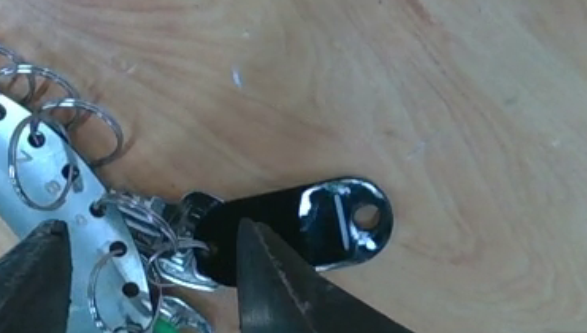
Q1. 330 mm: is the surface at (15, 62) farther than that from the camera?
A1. Nope.

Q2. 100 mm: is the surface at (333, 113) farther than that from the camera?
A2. Yep.

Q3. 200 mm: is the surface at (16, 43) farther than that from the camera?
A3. Nope.

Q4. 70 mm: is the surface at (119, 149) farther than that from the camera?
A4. Yep.

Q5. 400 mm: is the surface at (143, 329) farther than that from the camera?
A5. Nope.

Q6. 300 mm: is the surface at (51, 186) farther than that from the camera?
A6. Nope.

